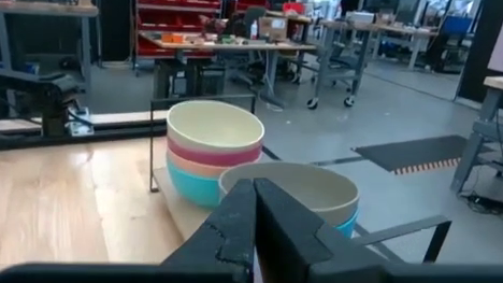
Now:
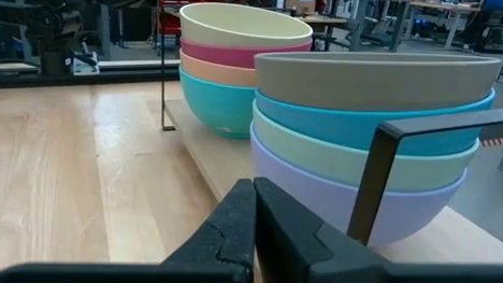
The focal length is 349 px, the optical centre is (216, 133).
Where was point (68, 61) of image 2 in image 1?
[67, 124]
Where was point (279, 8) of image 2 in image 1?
[253, 35]
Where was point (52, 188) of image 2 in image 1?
[69, 252]
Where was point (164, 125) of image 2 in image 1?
[152, 187]
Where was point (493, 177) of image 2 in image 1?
[445, 196]
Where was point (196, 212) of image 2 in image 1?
hidden
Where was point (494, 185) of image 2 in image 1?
[446, 204]
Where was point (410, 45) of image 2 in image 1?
[376, 65]
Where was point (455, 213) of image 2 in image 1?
hidden
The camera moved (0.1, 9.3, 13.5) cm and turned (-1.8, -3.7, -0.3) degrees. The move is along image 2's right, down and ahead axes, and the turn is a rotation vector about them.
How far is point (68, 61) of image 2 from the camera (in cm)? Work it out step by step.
Match in image 1: (67, 124)
Lens distortion: small
Without the rotation = (67, 124) rotated by (1.8, 3.7, 0.3) degrees = (93, 113)
Shift in y = 113 - 61 = 52 px
Pixels from centre = 113 - 133 = -20 px
Depth = (focal length * move down - pixels from centre * move ahead) / shift = (349 * 9.3 - (-20) * 13.5) / 52 = (3245.7 - (-270)) / 52 = 3515.7 / 52 = 67.6 cm
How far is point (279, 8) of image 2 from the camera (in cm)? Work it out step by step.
Match in image 1: (253, 35)
Lens distortion: small
Without the rotation = (253, 35) rotated by (1.8, 3.7, 0.3) degrees = (277, 22)
Shift in y = 22 - 8 = 14 px
Pixels from centre = 22 - 133 = -111 px
Depth = (focal length * move down - pixels from centre * move ahead) / shift = (349 * 9.3 - (-111) * 13.5) / 14 = (3245.7 - (-1498.5)) / 14 = 4744.2 / 14 = 338.9 cm
